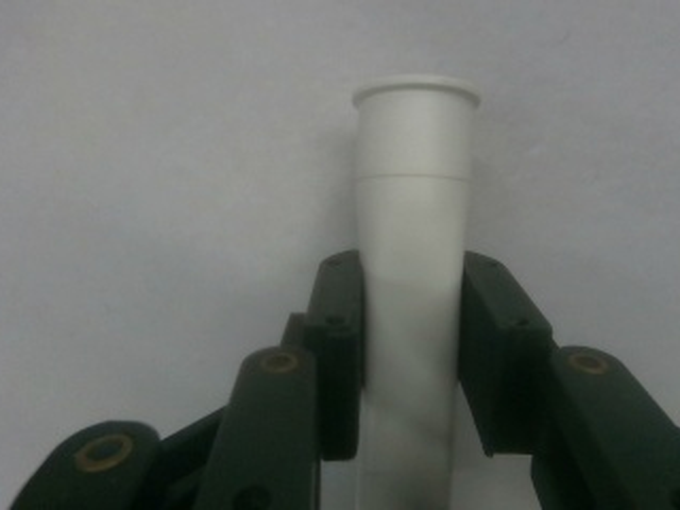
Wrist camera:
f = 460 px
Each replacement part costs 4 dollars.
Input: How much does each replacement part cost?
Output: Each replacement part costs 4 dollars.
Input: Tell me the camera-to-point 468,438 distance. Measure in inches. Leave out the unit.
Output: 4.5
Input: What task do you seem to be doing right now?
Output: Gripping or picking something up
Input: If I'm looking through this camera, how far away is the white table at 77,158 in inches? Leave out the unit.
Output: 4.9
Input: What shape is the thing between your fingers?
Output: It is long and cylindrical, with a flared rim at the far end.
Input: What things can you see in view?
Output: Gripper fingers, a white object, a pale surface
